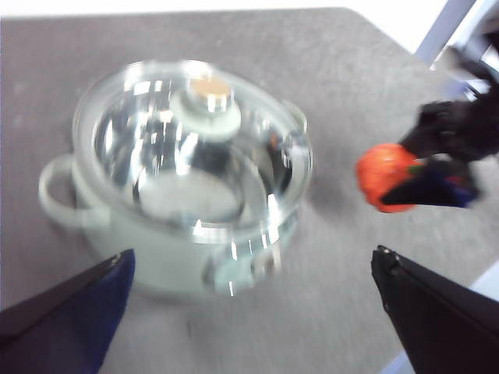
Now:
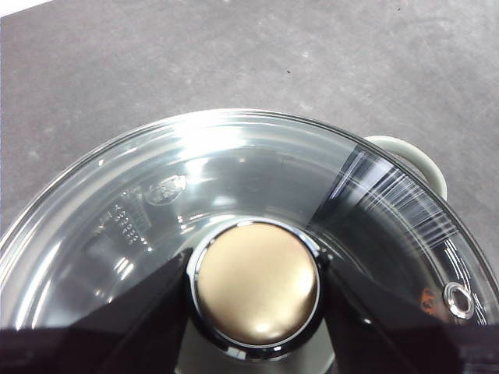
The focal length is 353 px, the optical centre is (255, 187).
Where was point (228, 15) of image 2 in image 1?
[216, 52]
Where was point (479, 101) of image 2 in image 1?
[362, 132]
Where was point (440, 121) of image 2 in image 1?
[335, 136]
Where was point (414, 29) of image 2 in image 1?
[333, 88]
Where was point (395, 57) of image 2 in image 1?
[317, 99]
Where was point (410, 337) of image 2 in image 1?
on the gripper
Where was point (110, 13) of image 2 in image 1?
[137, 32]
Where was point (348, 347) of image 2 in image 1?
on the gripper
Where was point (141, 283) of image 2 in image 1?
on the gripper
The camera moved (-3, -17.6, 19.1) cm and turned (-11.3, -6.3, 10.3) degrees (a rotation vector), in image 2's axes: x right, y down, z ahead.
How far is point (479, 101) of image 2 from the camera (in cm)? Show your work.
Match in image 1: (362, 132)
Lens distortion: small
Without the rotation = (362, 132) rotated by (11.3, 6.3, -10.3) degrees = (394, 29)
Parallax in x = 394 − 479 = -85 px
Pixels from centre = 394 − 255 = 139 px
Depth = (focal length × move right − pixels from centre × move ahead) ÷ parallax = (353 × (-3) − 139 × 19.1) ÷ (-85) = (-1059 − 2654.9) ÷ (-85) = -3713.9 ÷ (-85) = 43.7 cm
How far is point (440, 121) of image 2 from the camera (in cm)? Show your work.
Match in image 1: (335, 136)
Lens distortion: small
Without the rotation = (335, 136) rotated by (11.3, 6.3, -10.3) degrees = (365, 41)
Parallax in y = 41 − 121 = -80 px
Pixels from centre = 41 − 187 = -146 px
Depth = (focal length × move down − pixels from centre × move ahead) ÷ parallax = (353 × (-17.6) − (-146) × 19.1) ÷ (-80) = (-6212.8 − (-2788.6)) ÷ (-80) = -3424.2 ÷ (-80) = 42.8 cm
